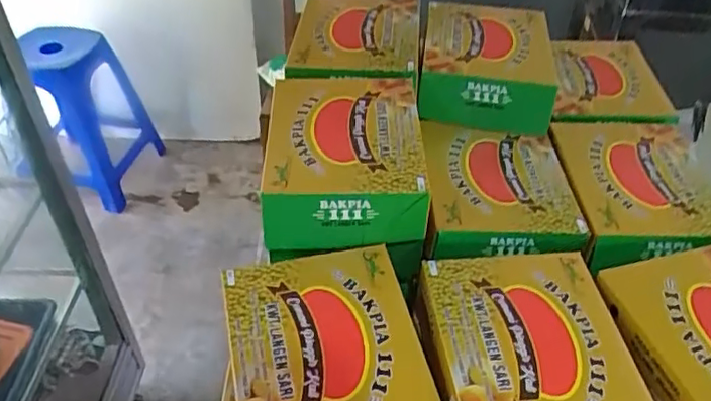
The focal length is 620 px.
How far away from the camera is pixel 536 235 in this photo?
487mm

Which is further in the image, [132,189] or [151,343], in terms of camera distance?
[132,189]

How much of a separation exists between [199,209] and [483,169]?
1.50 metres

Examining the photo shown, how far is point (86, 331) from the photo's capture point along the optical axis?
1.23m

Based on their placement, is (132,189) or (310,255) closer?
(310,255)

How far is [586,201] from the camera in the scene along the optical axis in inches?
19.90

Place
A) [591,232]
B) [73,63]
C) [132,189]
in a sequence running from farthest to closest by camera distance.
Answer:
[132,189], [73,63], [591,232]

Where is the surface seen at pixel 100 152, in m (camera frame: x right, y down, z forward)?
(-0.750, -0.143, 1.833)

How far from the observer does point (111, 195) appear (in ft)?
6.22

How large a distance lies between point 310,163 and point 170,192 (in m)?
1.51

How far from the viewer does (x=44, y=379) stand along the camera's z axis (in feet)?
3.68

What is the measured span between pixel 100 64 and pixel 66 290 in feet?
2.78

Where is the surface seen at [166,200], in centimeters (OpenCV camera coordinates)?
(-56.0, 0.0, 183.9)

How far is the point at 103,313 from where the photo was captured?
1.27m

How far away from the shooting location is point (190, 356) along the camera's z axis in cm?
145.4

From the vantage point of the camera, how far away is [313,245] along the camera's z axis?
482 mm

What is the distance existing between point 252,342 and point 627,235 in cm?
29.7

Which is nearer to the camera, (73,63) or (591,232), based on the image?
(591,232)

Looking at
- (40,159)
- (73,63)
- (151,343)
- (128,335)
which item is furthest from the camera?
(73,63)

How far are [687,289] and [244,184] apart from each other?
5.152 feet

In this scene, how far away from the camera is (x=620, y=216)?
0.50 meters

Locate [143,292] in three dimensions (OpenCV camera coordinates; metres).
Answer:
(-0.538, 0.234, 1.580)

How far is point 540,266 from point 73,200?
989 millimetres
